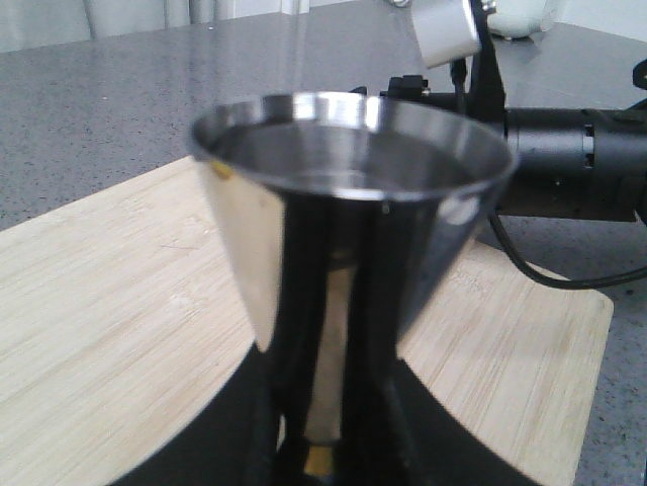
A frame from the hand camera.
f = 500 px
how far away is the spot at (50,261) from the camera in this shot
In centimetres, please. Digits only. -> 24.6
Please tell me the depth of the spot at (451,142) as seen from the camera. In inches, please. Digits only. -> 4.3
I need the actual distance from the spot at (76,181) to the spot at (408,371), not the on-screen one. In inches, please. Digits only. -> 12.5
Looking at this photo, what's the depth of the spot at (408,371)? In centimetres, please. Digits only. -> 8.8
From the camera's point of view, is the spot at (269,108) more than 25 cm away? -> nope
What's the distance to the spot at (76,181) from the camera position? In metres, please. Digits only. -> 0.341
